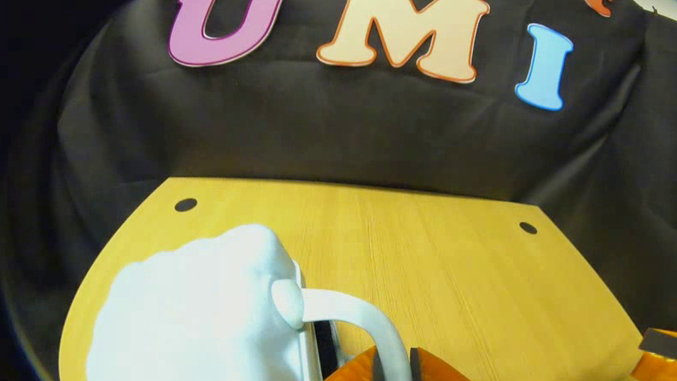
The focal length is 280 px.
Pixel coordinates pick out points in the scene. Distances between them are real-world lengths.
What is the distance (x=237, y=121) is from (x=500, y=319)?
71.5 cm

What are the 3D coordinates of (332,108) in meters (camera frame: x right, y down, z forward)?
(-0.021, -0.209, 0.589)

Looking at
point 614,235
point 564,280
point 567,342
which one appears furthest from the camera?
point 614,235

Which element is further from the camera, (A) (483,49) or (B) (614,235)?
(B) (614,235)

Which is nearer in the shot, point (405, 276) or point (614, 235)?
point (405, 276)

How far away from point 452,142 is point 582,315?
56.8cm

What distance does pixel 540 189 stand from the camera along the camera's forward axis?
698mm

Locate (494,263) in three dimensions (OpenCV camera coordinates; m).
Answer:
(0.330, 0.170, 0.492)

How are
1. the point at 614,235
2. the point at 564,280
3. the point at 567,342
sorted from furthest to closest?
the point at 614,235 → the point at 564,280 → the point at 567,342

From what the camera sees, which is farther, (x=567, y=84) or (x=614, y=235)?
(x=614, y=235)

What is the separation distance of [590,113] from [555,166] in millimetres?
246

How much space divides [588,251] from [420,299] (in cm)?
86.0

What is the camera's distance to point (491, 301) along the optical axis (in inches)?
15.52

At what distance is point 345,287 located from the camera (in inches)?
16.67

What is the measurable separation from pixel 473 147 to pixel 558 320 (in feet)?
1.703

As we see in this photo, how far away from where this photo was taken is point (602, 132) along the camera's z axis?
1.833 feet

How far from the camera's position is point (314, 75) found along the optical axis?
0.542 meters

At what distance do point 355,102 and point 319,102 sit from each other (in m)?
0.078

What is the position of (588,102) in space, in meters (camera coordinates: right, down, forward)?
(0.701, -0.363, 0.526)

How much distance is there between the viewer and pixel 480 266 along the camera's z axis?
48.5 cm

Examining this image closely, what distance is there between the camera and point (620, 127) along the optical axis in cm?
52.2

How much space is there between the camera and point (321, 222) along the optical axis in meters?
0.587

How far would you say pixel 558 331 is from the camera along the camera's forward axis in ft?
1.027
